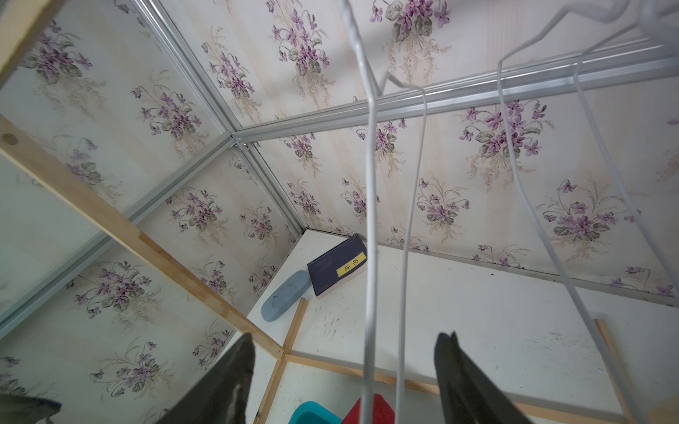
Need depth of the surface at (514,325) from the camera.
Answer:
449 mm
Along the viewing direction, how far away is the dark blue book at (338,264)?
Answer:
699 mm
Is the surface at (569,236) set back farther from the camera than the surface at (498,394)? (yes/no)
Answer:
yes
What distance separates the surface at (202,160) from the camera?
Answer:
622 mm
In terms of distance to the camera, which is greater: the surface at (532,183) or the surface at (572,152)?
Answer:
the surface at (532,183)
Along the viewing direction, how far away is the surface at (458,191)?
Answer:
499 mm
